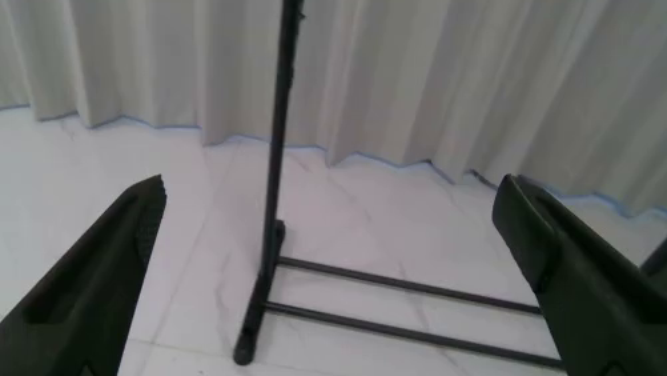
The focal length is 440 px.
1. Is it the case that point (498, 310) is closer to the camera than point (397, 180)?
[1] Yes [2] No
[1] Yes
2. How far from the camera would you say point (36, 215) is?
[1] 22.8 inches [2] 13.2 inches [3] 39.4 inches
[3] 39.4 inches
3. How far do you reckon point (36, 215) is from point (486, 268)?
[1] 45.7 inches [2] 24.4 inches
[1] 45.7 inches
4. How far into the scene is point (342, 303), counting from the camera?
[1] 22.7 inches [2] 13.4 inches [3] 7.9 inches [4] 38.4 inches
[4] 38.4 inches
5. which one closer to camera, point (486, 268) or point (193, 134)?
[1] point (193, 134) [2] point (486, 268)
[2] point (486, 268)
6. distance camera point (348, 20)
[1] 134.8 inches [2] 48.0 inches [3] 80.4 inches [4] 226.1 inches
[2] 48.0 inches
